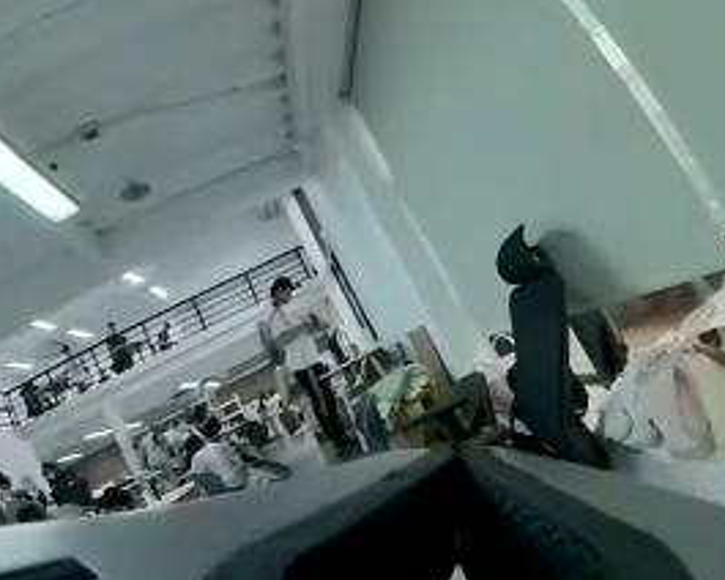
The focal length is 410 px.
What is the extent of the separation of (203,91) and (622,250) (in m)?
2.631

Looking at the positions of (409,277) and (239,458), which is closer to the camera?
(409,277)

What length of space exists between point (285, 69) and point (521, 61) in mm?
2064

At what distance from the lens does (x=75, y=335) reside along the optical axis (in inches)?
182.87

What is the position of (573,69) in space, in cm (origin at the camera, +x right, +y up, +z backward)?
(53.1, 57.5, -88.3)

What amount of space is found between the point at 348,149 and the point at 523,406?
2.017m

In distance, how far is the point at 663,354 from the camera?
0.828m

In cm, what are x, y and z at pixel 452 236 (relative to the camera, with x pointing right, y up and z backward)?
(47.1, 27.9, -212.3)

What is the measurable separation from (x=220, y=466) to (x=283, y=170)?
10.363 ft

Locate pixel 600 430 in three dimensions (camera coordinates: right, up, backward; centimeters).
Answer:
(71.2, -45.6, -111.2)

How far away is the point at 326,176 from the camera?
3365mm

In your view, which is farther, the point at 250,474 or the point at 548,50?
the point at 250,474

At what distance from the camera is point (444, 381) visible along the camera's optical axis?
2.574 meters

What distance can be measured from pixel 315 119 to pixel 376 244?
1.044 m

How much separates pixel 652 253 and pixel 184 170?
3324 mm

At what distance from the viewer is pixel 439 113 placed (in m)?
1.664

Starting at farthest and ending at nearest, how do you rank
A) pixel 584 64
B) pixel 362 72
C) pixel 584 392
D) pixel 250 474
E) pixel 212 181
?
1. pixel 250 474
2. pixel 212 181
3. pixel 362 72
4. pixel 584 392
5. pixel 584 64

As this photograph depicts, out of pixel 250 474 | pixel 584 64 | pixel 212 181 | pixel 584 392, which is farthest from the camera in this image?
pixel 250 474

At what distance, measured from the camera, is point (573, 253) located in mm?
1247

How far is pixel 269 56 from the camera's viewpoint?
2.482 meters

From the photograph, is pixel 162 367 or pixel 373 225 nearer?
pixel 373 225

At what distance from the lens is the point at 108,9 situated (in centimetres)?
165.7

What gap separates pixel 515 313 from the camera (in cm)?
148.2
